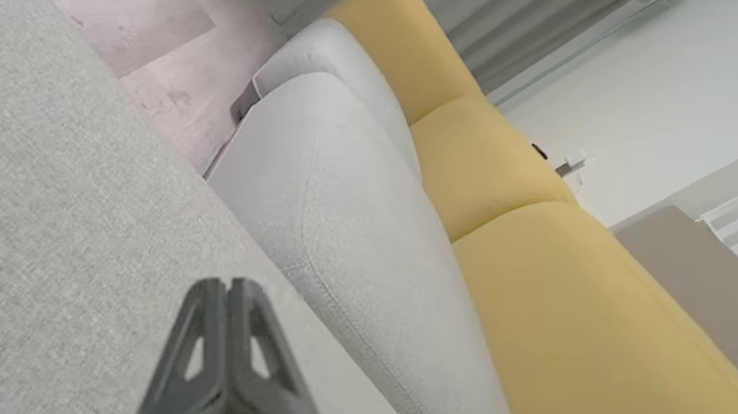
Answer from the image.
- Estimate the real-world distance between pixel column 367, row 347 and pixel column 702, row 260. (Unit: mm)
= 1348
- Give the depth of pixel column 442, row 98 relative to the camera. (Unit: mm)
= 2886
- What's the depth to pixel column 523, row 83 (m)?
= 3.650
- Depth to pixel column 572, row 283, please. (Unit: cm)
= 138.0
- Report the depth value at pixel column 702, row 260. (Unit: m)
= 1.737
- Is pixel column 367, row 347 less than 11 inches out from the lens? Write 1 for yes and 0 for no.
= 0
